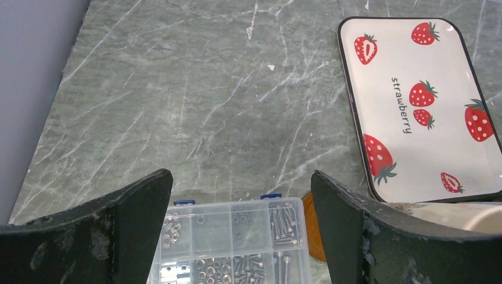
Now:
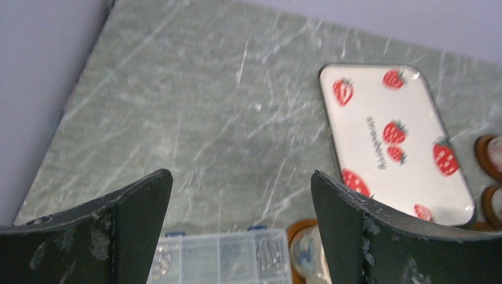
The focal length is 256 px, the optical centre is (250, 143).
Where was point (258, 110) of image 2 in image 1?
[271, 70]
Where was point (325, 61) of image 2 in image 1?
[346, 15]
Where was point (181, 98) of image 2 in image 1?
[186, 58]
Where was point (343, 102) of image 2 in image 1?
[365, 61]
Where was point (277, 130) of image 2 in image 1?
[292, 92]
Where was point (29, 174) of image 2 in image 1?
[31, 141]
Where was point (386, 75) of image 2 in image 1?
[415, 30]
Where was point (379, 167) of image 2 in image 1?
[403, 132]
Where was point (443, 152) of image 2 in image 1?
[477, 116]
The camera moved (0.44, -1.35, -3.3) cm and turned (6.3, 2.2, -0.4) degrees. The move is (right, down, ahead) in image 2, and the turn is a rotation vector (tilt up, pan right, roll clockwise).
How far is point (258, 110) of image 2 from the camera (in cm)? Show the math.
In image 1: (271, 70)
Lens distortion: small
Without the rotation = (271, 70) rotated by (-6.3, -2.2, 0.4) degrees = (261, 100)
Shift in y = 100 - 110 = -10 px
Pixels from centre = 100 - 143 = -43 px
Depth = (focal length * move down - pixels from centre * move ahead) / shift = (256 * (-1.35) - (-43) * (-3.3)) / (-10) = (-345.6 - 141.9) / (-10) = -487.5 / (-10) = 48.8 cm
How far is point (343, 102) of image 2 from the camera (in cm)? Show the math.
In image 1: (365, 61)
Lens distortion: small
Without the rotation = (365, 61) rotated by (-6.3, -2.2, 0.4) degrees = (351, 93)
Shift in y = 93 - 102 = -9 px, too small to triangulate
Depth by eye ~ 52.6 cm
